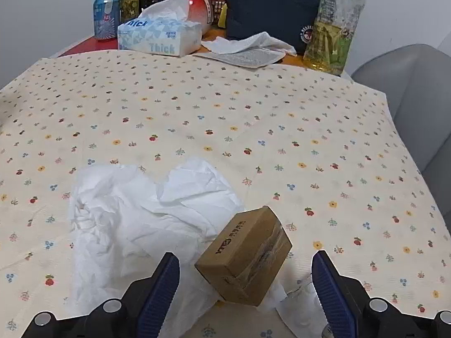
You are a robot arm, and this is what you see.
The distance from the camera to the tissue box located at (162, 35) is thirty-five centimetres.
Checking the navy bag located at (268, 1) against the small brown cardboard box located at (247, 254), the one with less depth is the small brown cardboard box.
